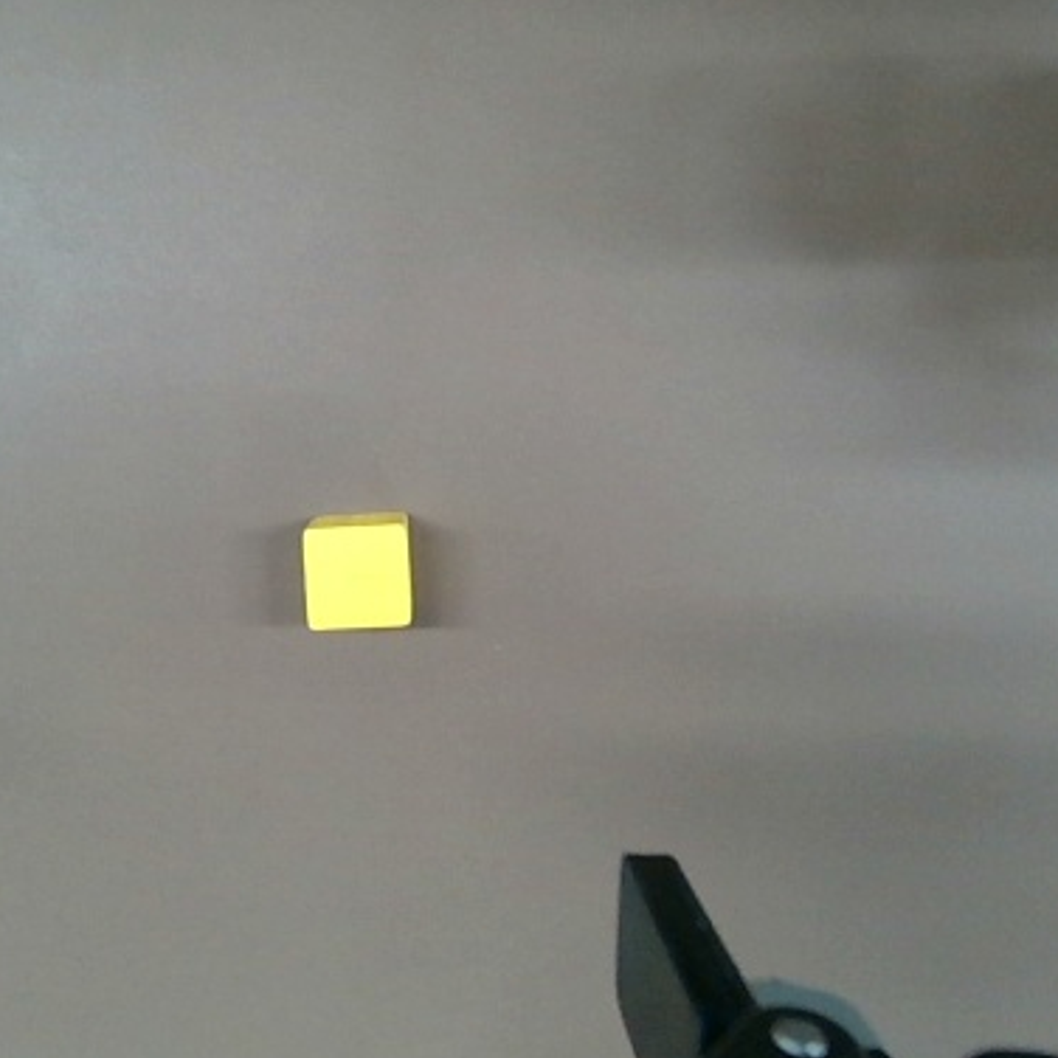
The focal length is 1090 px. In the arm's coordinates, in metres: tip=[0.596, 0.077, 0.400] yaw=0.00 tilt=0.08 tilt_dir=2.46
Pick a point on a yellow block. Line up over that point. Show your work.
Yellow block: at (353, 572)
Spot straight below the gripper: (398, 562)
Offset right in the image ≈ -0.022 m
Offset up in the image ≈ -0.005 m
Image right, in the arm's axes = (cos(yaw), sin(yaw)) = (cos(0.00), sin(0.00)) = (1.000, 0.000)
Image up, in the arm's axes = (-sin(yaw), cos(yaw)) = (0.000, 1.000)
Move = offset right × image right + offset up × image up = -0.022 × (1.000, 0.000) + (-0.005) × (0.000, 1.000) = (-0.022, -0.005) m
Target = tip + move = (0.596, 0.077) + (-0.022, -0.005) = (0.574, 0.072) m
Distance to move = √((-0.022)² + (-0.005)²) = 0.023 m
Lined up to begin with (within 0.02 m)? 0.023 ≥ 0.02, so no
